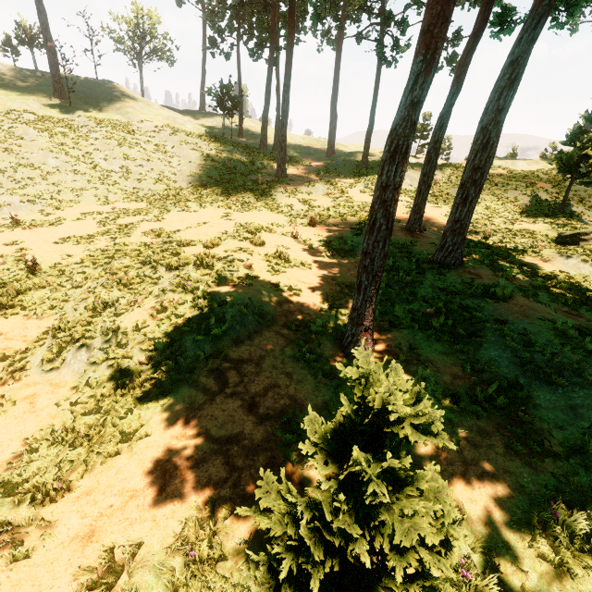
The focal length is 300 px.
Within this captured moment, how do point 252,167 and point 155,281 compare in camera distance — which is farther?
point 252,167

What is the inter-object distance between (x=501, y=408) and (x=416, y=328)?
2828 millimetres

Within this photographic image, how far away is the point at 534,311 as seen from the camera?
805 centimetres

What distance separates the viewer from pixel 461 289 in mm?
9898

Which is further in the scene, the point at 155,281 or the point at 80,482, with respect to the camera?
the point at 155,281

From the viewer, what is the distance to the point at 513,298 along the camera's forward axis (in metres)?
8.72

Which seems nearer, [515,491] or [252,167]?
[515,491]

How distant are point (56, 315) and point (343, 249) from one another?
11.6 metres

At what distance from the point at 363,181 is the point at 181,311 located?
21.3 m

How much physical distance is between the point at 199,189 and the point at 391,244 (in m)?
16.1

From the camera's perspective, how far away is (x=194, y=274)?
9.67 meters

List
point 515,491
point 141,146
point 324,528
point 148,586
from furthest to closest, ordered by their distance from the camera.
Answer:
point 141,146, point 515,491, point 148,586, point 324,528

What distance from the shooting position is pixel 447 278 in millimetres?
10656

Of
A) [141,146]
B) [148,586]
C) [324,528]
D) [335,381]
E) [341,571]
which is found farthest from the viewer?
[141,146]

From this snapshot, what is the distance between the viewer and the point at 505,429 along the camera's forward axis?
5605mm

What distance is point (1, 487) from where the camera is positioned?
16.1 feet

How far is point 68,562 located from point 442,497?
4747 mm

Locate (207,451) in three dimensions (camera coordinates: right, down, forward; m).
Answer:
(-1.57, 2.77, 5.27)

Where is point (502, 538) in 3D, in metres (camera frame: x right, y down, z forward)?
(2.88, 3.38, 4.12)

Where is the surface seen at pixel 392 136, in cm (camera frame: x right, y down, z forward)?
(183, -302, 560)

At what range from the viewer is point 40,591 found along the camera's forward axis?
356 cm

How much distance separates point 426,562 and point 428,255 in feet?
38.2

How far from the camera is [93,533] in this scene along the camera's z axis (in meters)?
4.17
